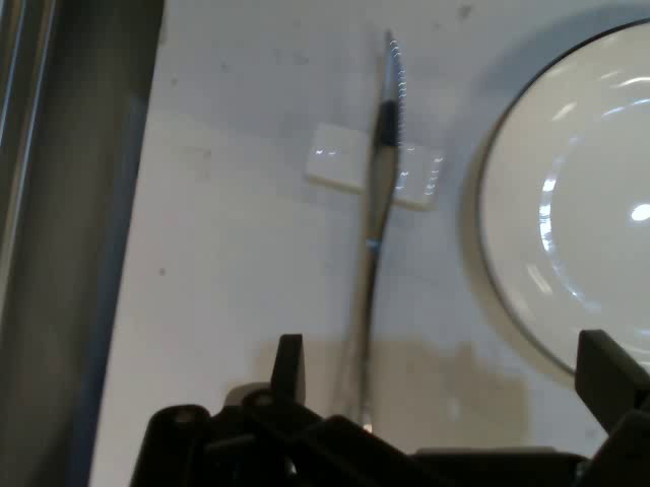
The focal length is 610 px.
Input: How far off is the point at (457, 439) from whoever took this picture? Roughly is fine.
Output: About 33 centimeters
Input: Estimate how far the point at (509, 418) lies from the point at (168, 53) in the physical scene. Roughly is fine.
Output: About 29 centimeters
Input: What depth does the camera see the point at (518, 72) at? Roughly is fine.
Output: About 33 centimeters
